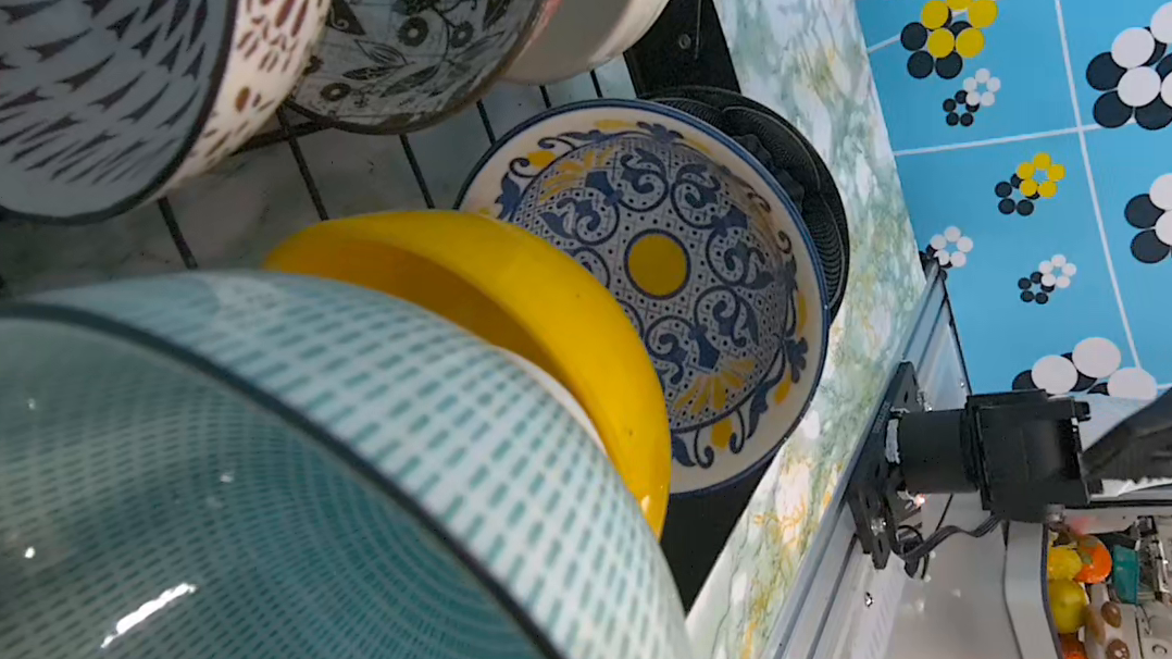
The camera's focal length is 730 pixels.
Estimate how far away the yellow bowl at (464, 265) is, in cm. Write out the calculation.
True size ≈ 8.1 cm
Edge pixels: (352, 217), (670, 432)
Apparent size = √((670 - 352)² + (432 - 217)²) = 384 px
Depth = focal length × true size / apparent size = 730 × 8.1 / 384 = 15.4 cm
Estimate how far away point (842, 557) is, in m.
0.52
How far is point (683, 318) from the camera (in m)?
0.27
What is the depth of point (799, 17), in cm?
60.3
